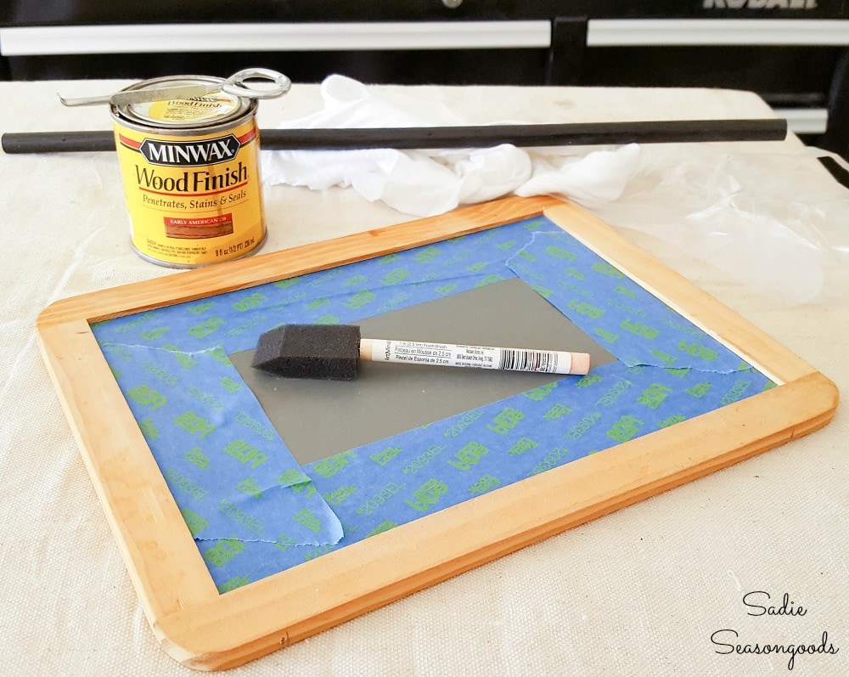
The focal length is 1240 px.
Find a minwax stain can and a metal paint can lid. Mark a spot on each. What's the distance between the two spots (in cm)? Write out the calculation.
Minwax stain can: pixel (190, 174), depth ≈ 59.8 cm
Metal paint can lid: pixel (184, 106), depth ≈ 60.7 cm
Gap across the image ≈ 3.5 cm
Depth gap = 60.7 − 59.8 = 0.9 cm
Total distance = √(gap across the image² + depth gap²) = √(3.5² + 0.9²) = 3.6 cm
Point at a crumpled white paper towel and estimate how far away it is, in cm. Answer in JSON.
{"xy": [438, 166], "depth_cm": 72.1}
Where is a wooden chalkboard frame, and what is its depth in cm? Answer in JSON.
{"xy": [430, 537], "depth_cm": 48.8}
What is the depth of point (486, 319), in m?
0.603
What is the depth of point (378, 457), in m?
0.522
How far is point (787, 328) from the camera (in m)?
0.616
